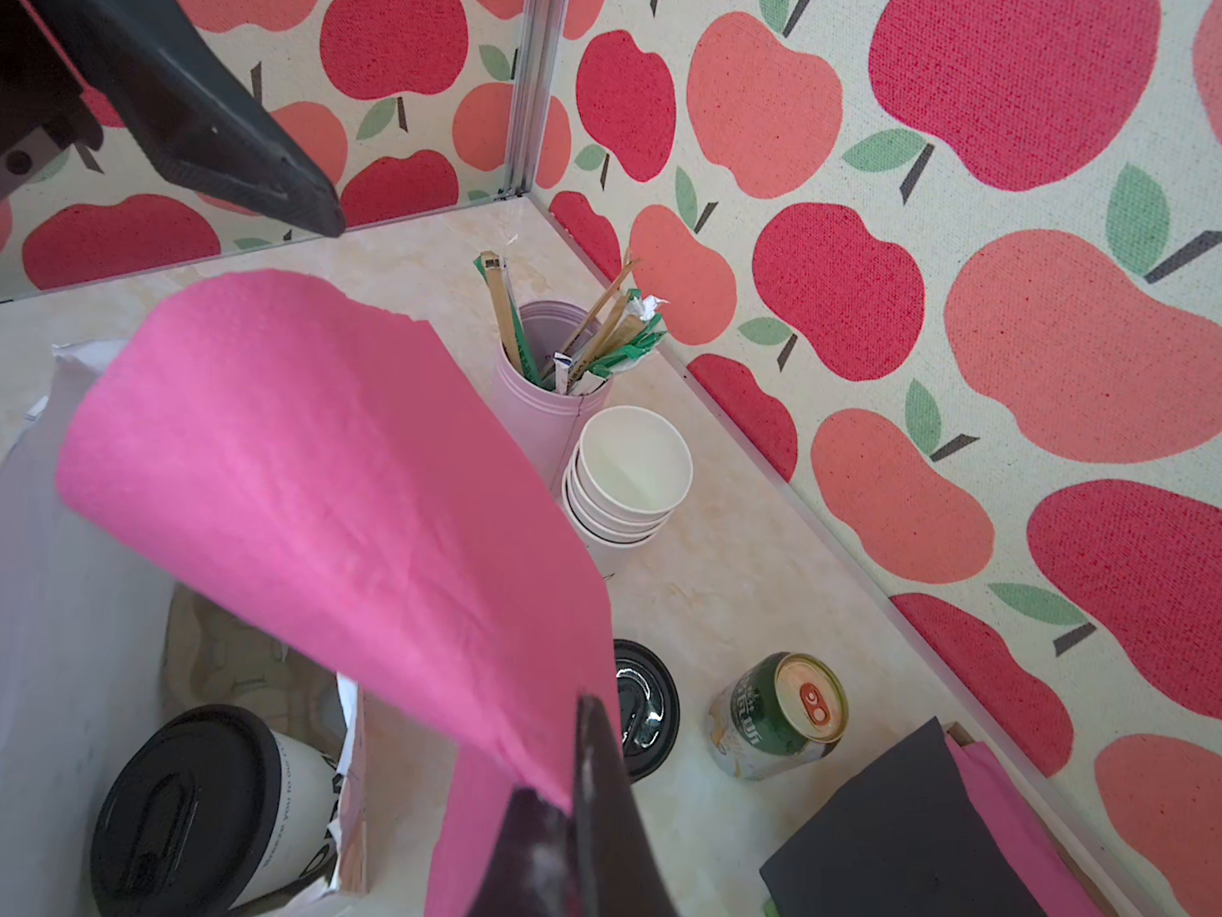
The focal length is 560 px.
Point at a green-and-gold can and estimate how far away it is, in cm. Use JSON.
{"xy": [779, 719], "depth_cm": 37.7}
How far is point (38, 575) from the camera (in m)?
0.237
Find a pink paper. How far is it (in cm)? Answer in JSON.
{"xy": [1002, 806], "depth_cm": 42.9}
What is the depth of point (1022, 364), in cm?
45.2
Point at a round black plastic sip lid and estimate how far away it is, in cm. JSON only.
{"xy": [194, 796], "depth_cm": 26.2}
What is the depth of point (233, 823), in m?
0.258
